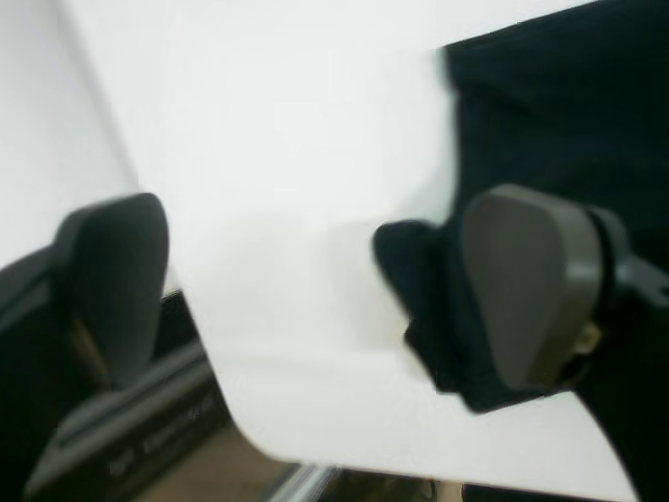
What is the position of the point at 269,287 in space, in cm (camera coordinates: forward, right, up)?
(34.9, -4.9, -2.8)

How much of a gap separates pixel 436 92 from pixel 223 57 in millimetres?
156

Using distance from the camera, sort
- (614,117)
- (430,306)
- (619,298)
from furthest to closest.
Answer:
1. (430,306)
2. (614,117)
3. (619,298)

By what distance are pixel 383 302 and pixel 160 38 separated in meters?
0.254

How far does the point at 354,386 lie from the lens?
12.86 inches

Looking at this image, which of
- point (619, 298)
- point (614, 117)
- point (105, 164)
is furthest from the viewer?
point (105, 164)

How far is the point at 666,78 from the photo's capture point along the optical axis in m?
0.179

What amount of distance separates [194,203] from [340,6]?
194mm

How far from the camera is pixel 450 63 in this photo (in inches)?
8.84

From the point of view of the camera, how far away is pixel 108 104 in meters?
0.407

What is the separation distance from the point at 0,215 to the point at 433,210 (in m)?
0.452

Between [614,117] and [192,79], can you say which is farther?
[192,79]

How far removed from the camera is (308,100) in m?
0.279

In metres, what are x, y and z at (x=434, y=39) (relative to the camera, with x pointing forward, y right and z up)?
(0.225, 0.049, 0.104)

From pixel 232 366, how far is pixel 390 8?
0.308m

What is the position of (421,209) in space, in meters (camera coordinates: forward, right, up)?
(0.257, 0.049, 0.023)

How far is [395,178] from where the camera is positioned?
0.261 m

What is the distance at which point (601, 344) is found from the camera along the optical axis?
7.4 cm

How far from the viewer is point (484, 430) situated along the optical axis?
27.6 cm

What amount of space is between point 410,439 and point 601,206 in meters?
0.194

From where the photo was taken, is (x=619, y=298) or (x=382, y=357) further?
(x=382, y=357)

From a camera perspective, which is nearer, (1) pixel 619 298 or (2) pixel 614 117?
(1) pixel 619 298

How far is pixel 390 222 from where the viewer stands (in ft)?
0.888
